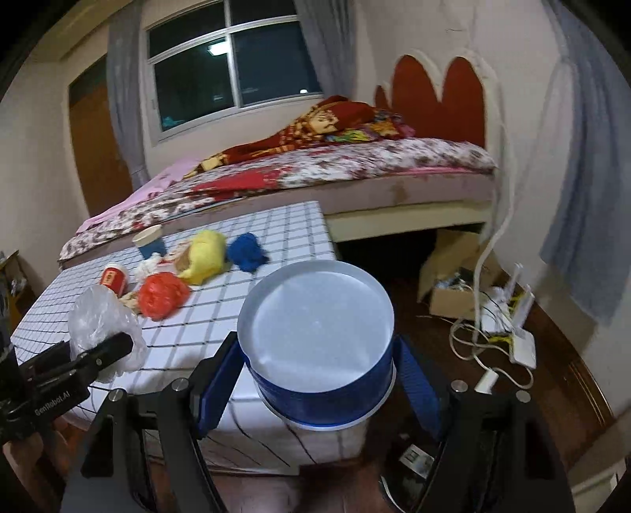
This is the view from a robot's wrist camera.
Operator: Do you think the spot at pixel (420,78) or the spot at pixel (239,132) is closer to the camera? Reply in plain English.
Robot: Between the spot at pixel (420,78) and the spot at pixel (239,132), the one closer to the camera is the spot at pixel (420,78).
Operator: The spot at pixel (435,262) is how far from the camera, in inches? Reply in plain English.
Robot: The spot at pixel (435,262) lies at roughly 36.0 inches from the camera.
Operator: how far away is the spot at pixel (226,411) from the camera in this shot
Answer in inches. Reply in plain English.
Robot: The camera is separated from the spot at pixel (226,411) by 7.1 inches.
Operator: Which has the lower depth value, the spot at pixel (228,427) or the spot at pixel (328,175)? Reply in plain English.
Robot: In the comparison between the spot at pixel (228,427) and the spot at pixel (328,175), the closer to the camera is the spot at pixel (228,427).
